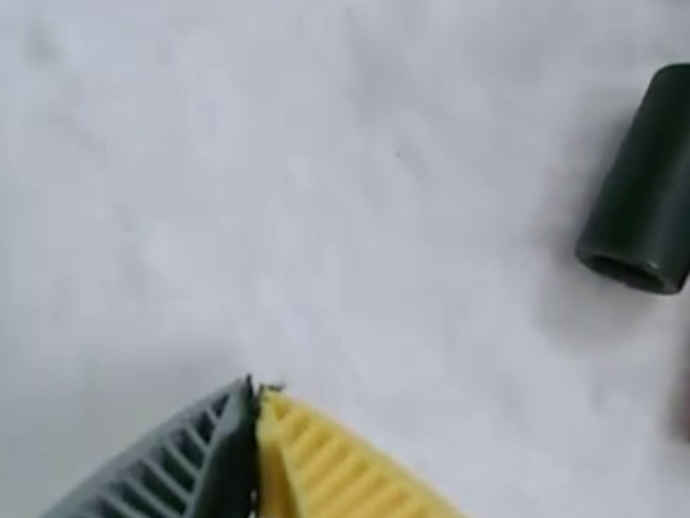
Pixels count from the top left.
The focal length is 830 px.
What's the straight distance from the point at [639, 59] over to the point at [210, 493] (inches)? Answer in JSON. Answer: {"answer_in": 4.1}
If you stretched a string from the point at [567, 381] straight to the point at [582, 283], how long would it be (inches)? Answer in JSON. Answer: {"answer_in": 0.7}
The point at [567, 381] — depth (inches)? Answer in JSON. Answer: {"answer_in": 5.5}
